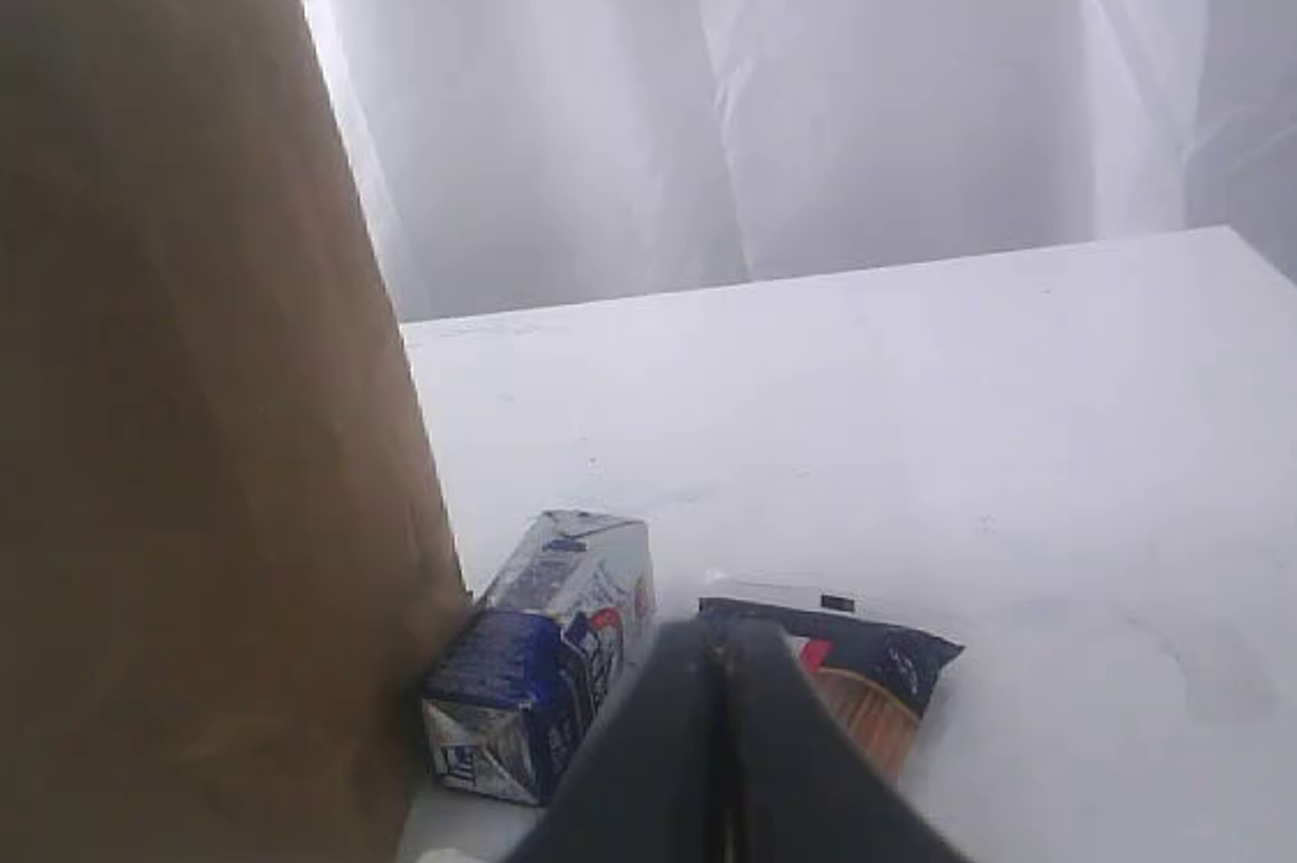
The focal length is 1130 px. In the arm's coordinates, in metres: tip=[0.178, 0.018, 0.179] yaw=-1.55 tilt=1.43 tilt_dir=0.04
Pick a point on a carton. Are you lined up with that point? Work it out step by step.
Carton: at (541, 654)
Spot straight below the gripper: below the image
Offset right in the image ≈ -0.065 m
Offset up in the image ≈ 0.188 m
Image right, in the arm's axes = (cos(yaw), sin(yaw)) = (cos(-1.55), sin(-1.55)) = (0.021, -1.000)
Image up, in the arm's axes = (-sin(yaw), cos(yaw)) = (1.000, 0.021)
Move = offset right * image right + offset up * image up = -0.065 * (0.021, -1.000) + 0.188 * (1.000, 0.021) = (0.187, 0.069) m
Target = tip + move = (0.178, 0.018) + (0.187, 0.069) = (0.365, 0.087) m
Length of the move = sqrt(0.187^2 + 0.069^2) = 0.199 m
Lined up (within 0.02 m)? 0.199 >= 0.02, so no
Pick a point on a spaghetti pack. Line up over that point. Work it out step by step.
Spaghetti pack: at (873, 677)
Spot straight below the gripper: below the image
Offset right in the image ≈ 0.038 m
Offset up in the image ≈ 0.188 m
Image right, in the arm's axes = (cos(yaw), sin(yaw)) = (cos(-1.55), sin(-1.55)) = (0.021, -1.000)
Image up, in the arm's axes = (-sin(yaw), cos(yaw)) = (1.000, 0.021)
Move = offset right * image right + offset up * image up = 0.038 * (0.021, -1.000) + 0.188 * (1.000, 0.021) = (0.189, -0.034) m
Target = tip + move = (0.178, 0.018) + (0.189, -0.034) = (0.367, -0.016) m
Length of the move = sqrt(0.189^2 + (-0.034)^2) = 0.192 m
Lined up before moving (within 0.02 m)? 0.192 >= 0.02, so no
